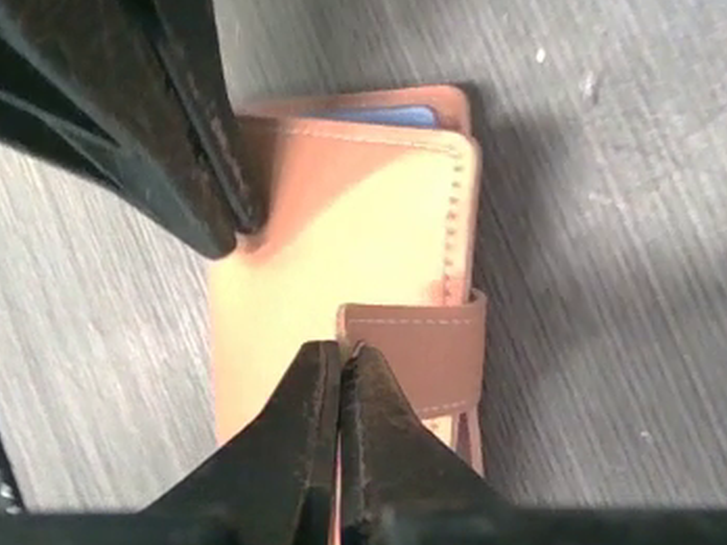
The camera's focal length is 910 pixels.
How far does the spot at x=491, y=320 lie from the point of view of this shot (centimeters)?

19.9 cm

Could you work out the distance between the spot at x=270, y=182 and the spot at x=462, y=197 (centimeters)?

4.8 cm

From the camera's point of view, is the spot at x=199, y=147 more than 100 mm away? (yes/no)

yes

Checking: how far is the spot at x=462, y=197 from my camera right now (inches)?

7.0 in

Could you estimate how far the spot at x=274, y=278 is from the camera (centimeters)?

20.7 cm

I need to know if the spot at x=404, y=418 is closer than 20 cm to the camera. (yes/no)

yes

